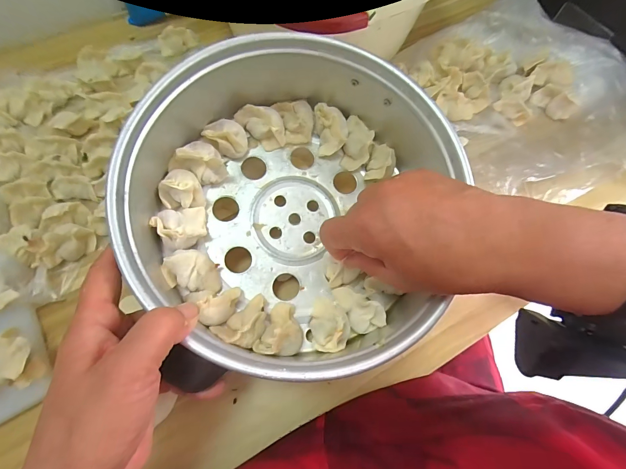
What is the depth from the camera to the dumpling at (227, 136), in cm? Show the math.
Opposite edges: (211, 122), (246, 155)
Actual span parallel to the image plane ≈ 4.5 cm
Span in pixels = √((246 − 211)² + (155 − 122)²) = 48 px
Focal length ≈ 330 px
Distance = focal length × actual span / span in pixels = 330 × 4.5 / 48 = 30.9 cm
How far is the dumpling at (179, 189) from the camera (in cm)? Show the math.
Opposite edges: (157, 189), (202, 189)
Actual span parallel to the image plane ≈ 4.0 cm
Span in pixels = 202 − 157 = 45 px
Distance = focal length × actual span / span in pixels = 330 × 4.0 / 45 = 29.3 cm
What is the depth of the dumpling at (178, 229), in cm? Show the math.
Opposite edges: (149, 223), (206, 223)
Actual span parallel to the image plane ≈ 4.9 cm
Span in pixels = 206 − 149 = 57 px
Distance = focal length × actual span / span in pixels = 330 × 4.9 / 57 = 28.4 cm
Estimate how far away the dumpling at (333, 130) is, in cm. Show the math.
Opposite edges: (321, 102), (329, 156)
Actual span parallel to the image plane ≈ 5.5 cm
Span in pixels = √((329 − 321)² + (156 − 102)²) = 55 px
Distance = focal length × actual span / span in pixels = 330 × 5.5 / 55 = 33.0 cm
